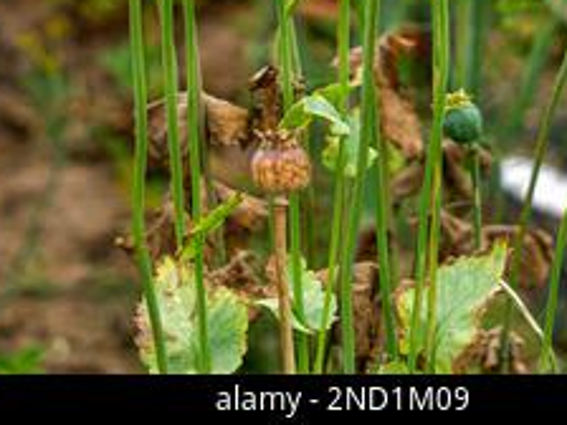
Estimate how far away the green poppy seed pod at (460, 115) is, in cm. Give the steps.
Endpoints: (462, 91), (462, 145)
Real span ≈ 2.9 cm
Apparent span = 145 - 91 = 54 px
Focal length ≈ 4160 px
Depth = focal length · real span / apparent span = 4160 · 2.9 / 54 = 223.4 cm
